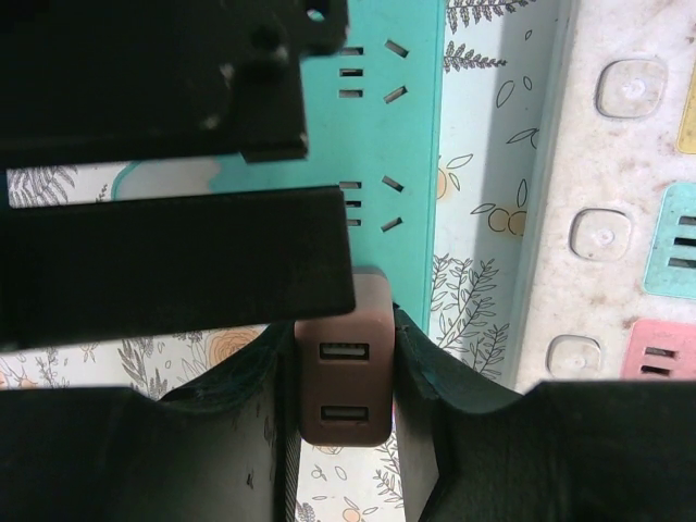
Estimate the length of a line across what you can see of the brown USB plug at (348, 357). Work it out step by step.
Actual span ~ 2.4 cm
Opposite edges: (300, 357), (393, 357)
Apparent span = 393 - 300 = 93 px
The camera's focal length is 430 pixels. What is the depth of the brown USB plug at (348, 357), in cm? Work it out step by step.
Distance = focal length * actual span / apparent span = 430 * 2.4 / 93 = 11.1 cm
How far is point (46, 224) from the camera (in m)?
0.07
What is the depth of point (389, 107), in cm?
13.6
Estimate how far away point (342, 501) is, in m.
0.22
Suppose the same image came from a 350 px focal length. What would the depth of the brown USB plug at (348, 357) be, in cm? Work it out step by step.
Distance = focal length * actual span / apparent span = 350 * 2.4 / 93 = 9.0 cm
